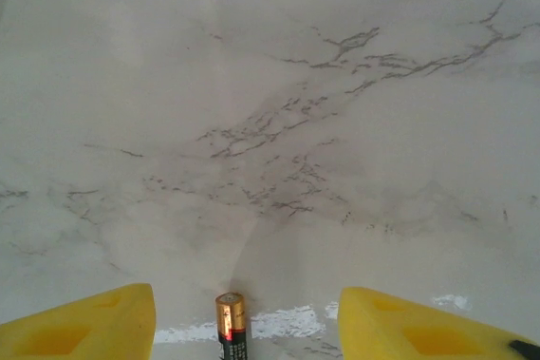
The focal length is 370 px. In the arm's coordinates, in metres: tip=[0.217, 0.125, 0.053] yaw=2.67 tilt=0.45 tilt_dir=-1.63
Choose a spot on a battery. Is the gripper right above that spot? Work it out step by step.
Battery: at (231, 303)
Going straight down, the gripper lands at: (270, 257)
Error right in the image ≈ -0.013 m
Error up in the image ≈ -0.016 m
Image right, in the arm's axes = (cos(yaw), sin(yaw)) = (cos(2.67), sin(2.67)) = (-0.891, 0.454)
Image up, in the arm's axes = (-sin(yaw), cos(yaw)) = (-0.454, -0.891)
Move = error right × image right + error up × image up = -0.013 × (-0.891, 0.454) + (-0.016) × (-0.454, -0.891) = (0.019, 0.008) m
Goal = tip + move = (0.217, 0.125) + (0.019, 0.008) = (0.236, 0.133) m
Distance to move = √(0.019² + 0.008²) = 0.021 m
Lined up (within 0.02 m)? 0.021 ≥ 0.02, so no
